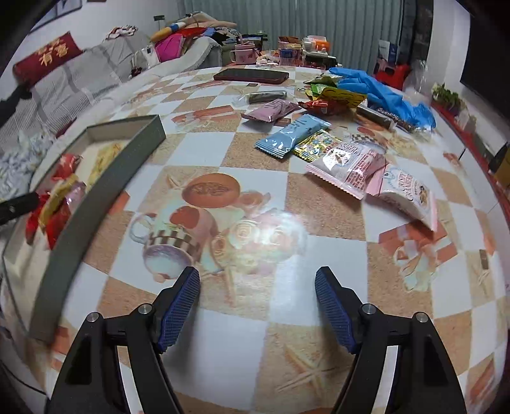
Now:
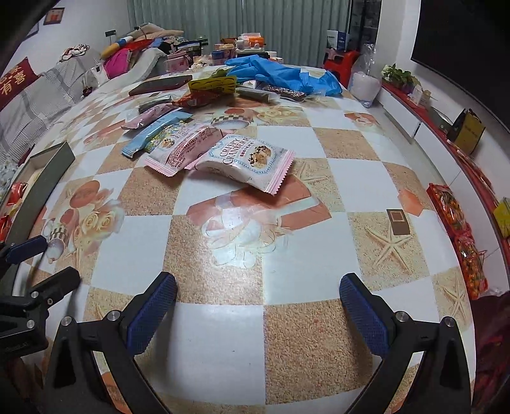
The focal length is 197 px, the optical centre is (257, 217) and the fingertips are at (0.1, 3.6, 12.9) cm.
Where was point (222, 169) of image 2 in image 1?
[399, 202]
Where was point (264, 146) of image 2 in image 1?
[422, 186]
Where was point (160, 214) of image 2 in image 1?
[353, 239]
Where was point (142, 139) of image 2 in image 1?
[290, 139]
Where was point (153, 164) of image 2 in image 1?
[326, 177]
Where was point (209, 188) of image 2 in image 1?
[386, 217]
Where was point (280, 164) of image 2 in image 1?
[431, 205]
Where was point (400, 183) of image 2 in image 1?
[483, 228]
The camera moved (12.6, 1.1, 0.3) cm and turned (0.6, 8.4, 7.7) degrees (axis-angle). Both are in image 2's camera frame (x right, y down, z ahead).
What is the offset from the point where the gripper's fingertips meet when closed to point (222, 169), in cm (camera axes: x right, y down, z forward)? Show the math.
In image 1: (399, 202)
Lens distortion: too large to triangulate
Depth by eye: about 14.5 cm
Right of the camera: about -2.7 cm
Down from the camera: about -3.7 cm
From the fingertips = (right, down, depth) - fingertips = (-2.7, -3.7, 14.5) - (0.1, 3.6, 12.9) = (-2.8, -7.3, 1.6) cm
Would closing now pinch that exact spot? no
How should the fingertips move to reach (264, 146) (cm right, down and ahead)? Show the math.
In image 1: (422, 186)
Lens distortion: too large to triangulate
Depth by eye: about 15.6 cm
Right of the camera: about 0.6 cm
Down from the camera: about -6.0 cm
From the fingertips = (right, down, depth) - fingertips = (0.6, -6.0, 15.6) - (0.1, 3.6, 12.9) = (0.5, -9.6, 2.7) cm
Would closing now pinch that exact spot? no
